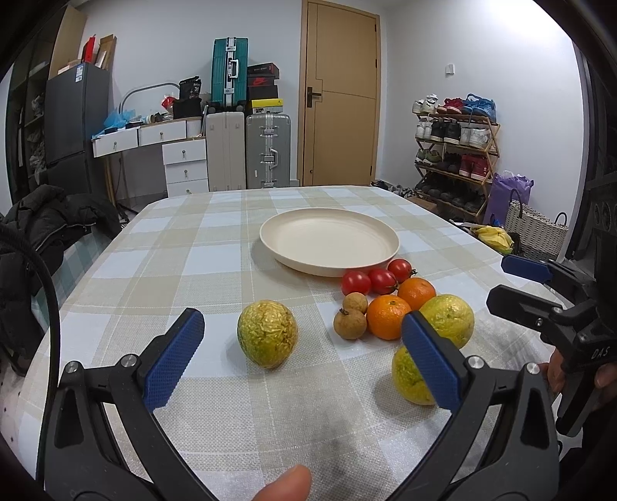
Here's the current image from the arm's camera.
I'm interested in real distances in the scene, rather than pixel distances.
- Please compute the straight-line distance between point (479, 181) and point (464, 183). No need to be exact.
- About 0.42 meters apart.
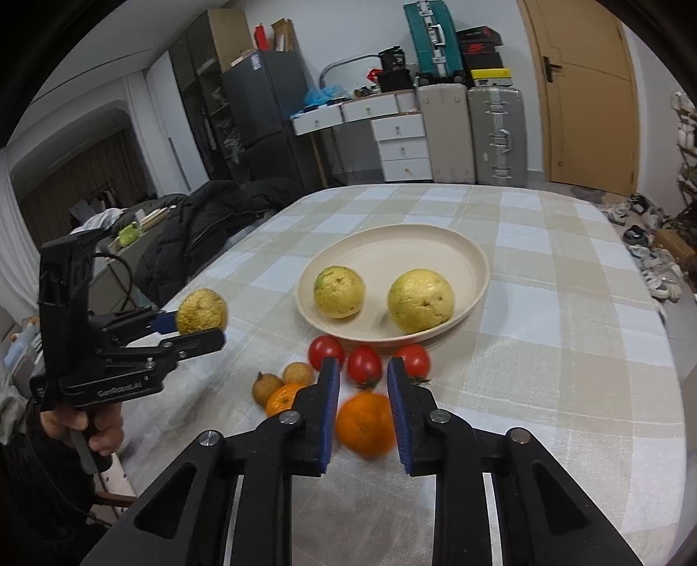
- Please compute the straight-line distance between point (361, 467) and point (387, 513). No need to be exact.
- About 0.04 meters apart.
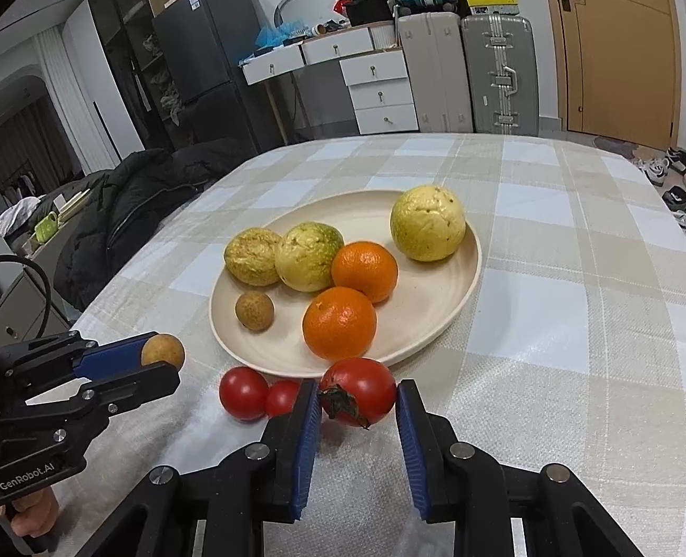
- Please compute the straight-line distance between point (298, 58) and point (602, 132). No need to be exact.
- About 1.98 meters apart.
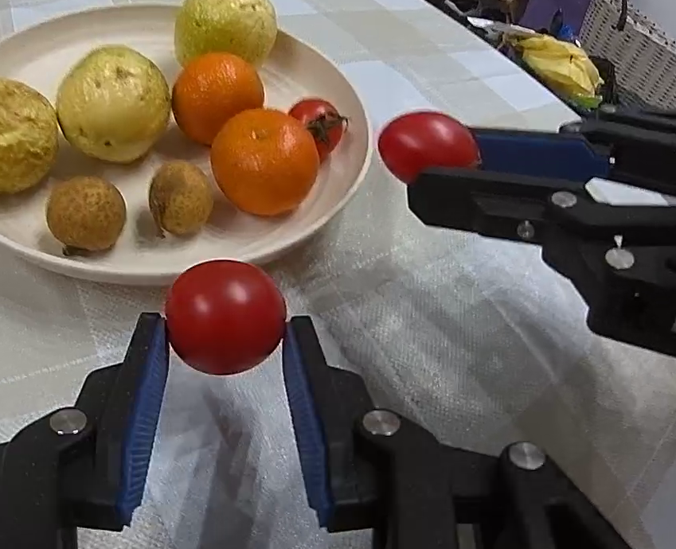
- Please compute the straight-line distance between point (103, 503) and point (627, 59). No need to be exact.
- About 1.26 meters apart.
